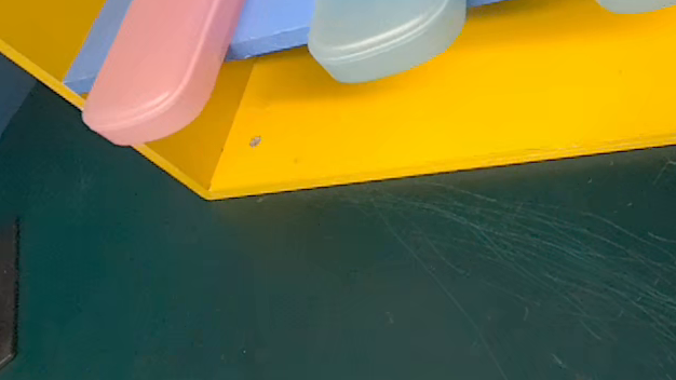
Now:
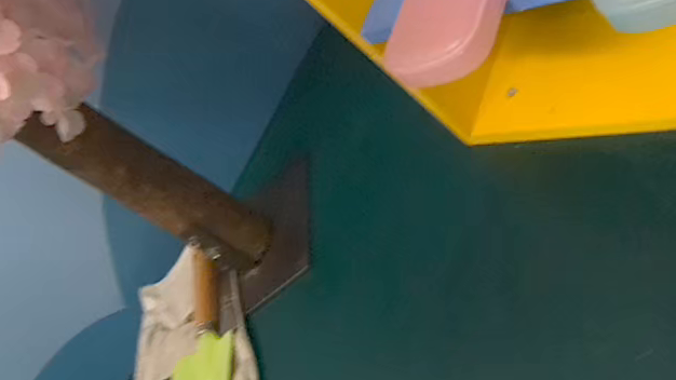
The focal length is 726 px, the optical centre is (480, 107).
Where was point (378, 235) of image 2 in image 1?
[102, 309]
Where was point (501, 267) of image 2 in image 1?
[240, 334]
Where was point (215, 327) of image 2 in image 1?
out of view
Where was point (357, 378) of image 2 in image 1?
out of view
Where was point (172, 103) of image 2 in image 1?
out of view
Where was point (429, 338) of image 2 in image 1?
out of view
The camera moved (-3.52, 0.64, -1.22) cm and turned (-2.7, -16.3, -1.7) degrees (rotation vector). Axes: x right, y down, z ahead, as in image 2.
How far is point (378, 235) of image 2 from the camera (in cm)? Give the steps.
In image 1: (102, 309)
Lens distortion: small, but non-square pixels can throw off triangulation
Depth by eye ≈ 62.2 cm
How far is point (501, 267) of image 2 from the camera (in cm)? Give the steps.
In image 1: (240, 334)
Lens distortion: small, but non-square pixels can throw off triangulation
Depth by eye ≈ 51.6 cm
